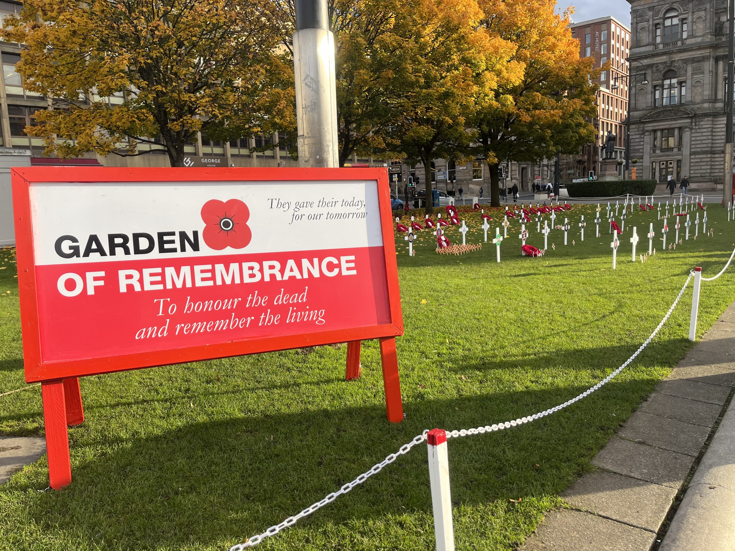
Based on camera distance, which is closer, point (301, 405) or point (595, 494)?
point (595, 494)

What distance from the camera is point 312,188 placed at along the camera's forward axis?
428cm

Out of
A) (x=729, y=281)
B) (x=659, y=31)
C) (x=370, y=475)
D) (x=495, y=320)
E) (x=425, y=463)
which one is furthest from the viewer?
(x=659, y=31)

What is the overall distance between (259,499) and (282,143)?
2450 centimetres

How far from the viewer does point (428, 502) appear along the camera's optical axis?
3297mm

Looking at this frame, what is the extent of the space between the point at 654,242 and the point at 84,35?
17.8m

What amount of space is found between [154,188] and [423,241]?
14053 mm

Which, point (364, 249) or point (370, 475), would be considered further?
point (364, 249)

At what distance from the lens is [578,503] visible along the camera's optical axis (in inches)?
127

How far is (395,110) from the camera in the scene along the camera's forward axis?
22906mm

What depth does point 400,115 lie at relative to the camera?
23.7m

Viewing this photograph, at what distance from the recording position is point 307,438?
414cm

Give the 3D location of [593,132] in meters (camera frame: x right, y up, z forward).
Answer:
(14.08, 8.92, 34.06)

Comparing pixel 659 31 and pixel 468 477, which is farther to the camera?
pixel 659 31

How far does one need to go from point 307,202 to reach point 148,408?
233cm

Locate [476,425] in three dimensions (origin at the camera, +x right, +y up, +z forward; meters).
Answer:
(0.85, -1.17, 4.27)

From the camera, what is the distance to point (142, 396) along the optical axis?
5.09m

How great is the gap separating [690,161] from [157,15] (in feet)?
212

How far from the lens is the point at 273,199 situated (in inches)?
164

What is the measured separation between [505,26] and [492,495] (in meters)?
31.4

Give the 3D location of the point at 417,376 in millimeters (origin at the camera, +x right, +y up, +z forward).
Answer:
(484, -986, 5344)

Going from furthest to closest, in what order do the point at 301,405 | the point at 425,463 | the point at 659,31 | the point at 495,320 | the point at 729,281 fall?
the point at 659,31 > the point at 729,281 > the point at 495,320 > the point at 301,405 > the point at 425,463

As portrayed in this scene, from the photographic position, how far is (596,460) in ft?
12.2
